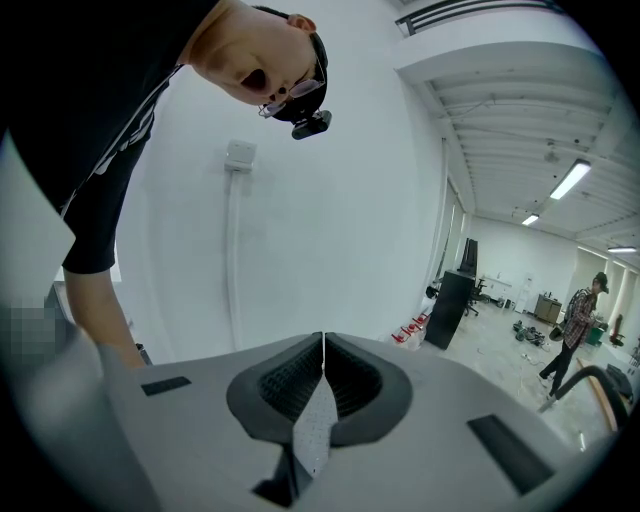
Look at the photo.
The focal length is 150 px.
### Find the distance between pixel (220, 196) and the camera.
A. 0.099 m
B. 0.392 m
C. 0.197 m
B

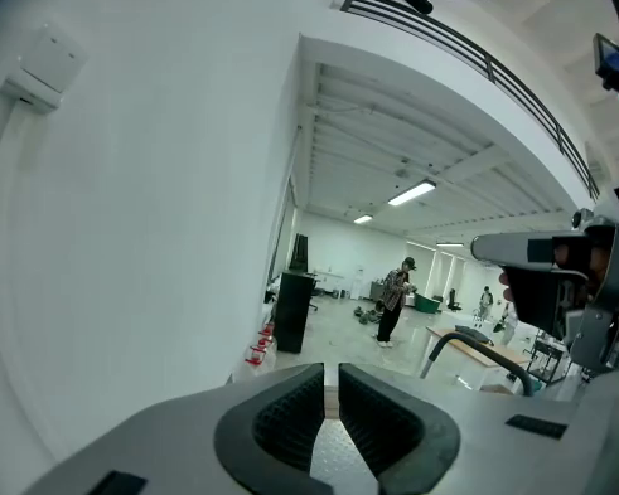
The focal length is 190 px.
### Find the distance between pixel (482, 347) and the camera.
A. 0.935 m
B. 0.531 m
B

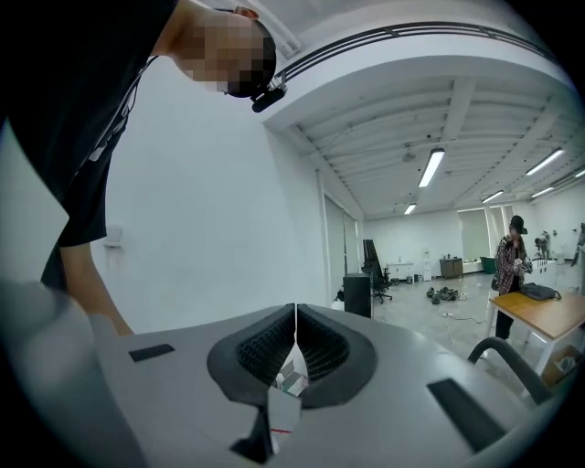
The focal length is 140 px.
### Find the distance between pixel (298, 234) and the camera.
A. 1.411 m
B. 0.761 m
A

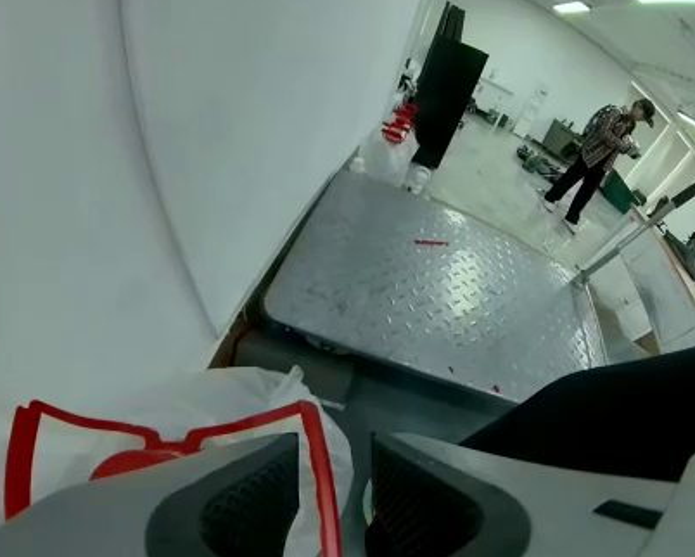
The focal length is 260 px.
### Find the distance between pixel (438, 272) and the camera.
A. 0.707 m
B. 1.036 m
A

